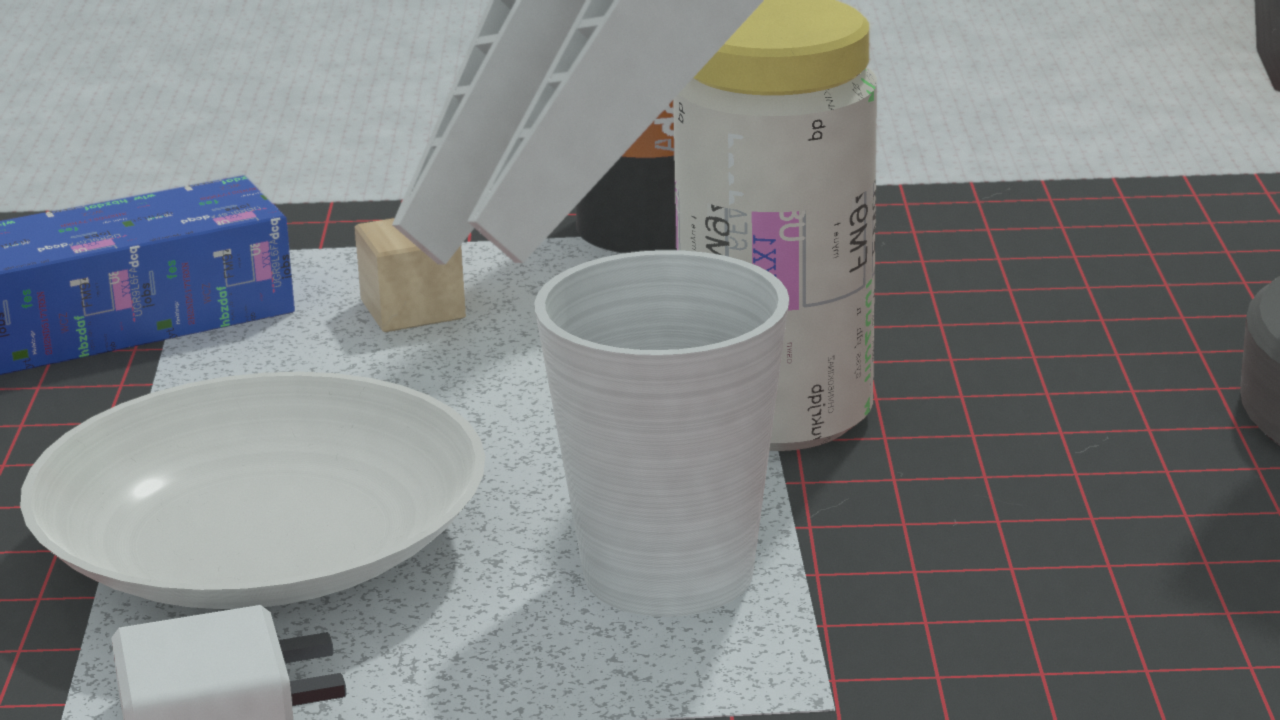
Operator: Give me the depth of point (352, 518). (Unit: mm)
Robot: 790
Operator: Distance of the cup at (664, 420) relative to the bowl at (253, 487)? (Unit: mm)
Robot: 169
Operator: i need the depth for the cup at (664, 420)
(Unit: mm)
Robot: 703
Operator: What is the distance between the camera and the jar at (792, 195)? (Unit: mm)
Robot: 786
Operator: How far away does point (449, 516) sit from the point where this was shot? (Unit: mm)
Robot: 744
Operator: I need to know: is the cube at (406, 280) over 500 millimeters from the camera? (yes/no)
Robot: yes
